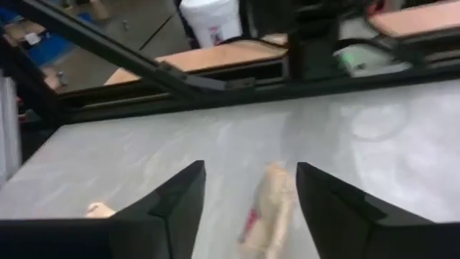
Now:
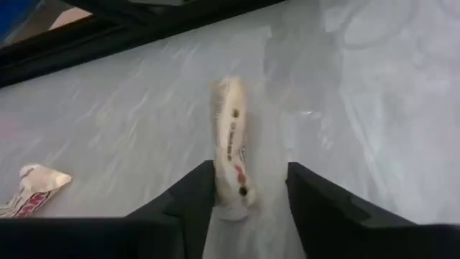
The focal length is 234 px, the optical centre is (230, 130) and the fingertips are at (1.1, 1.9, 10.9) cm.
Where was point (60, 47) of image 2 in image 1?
[117, 101]
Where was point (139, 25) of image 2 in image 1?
[186, 98]
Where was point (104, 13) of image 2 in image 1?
[153, 80]
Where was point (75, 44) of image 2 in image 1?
[130, 101]
